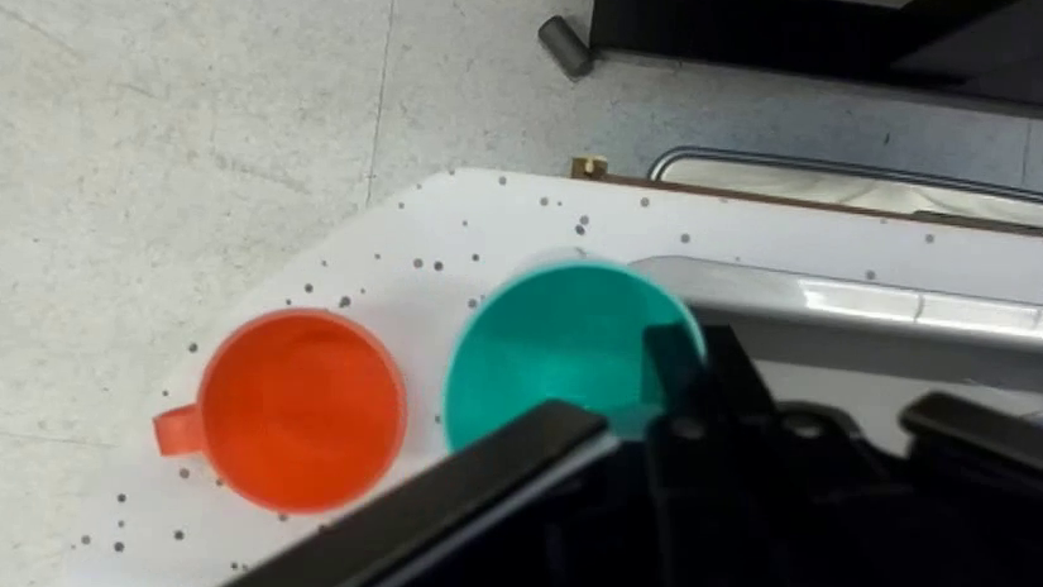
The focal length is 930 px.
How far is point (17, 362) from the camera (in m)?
0.84
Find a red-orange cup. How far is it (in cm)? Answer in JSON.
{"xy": [296, 419], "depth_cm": 27.6}
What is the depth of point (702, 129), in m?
0.84
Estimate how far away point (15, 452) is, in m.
0.84
